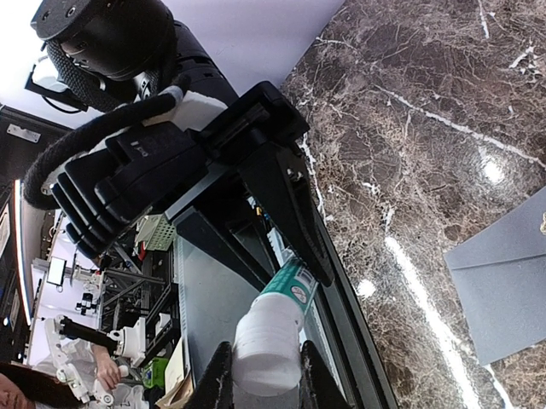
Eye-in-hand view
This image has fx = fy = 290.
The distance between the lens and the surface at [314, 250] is fourteen centimetres.
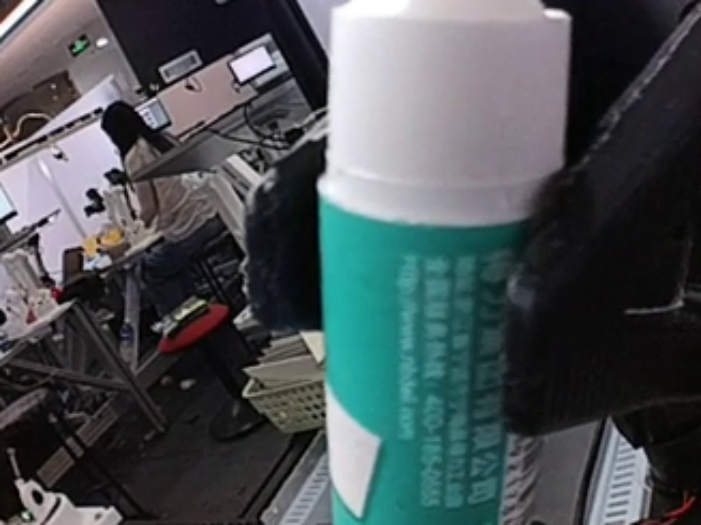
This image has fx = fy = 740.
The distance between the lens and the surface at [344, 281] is six centimetres.
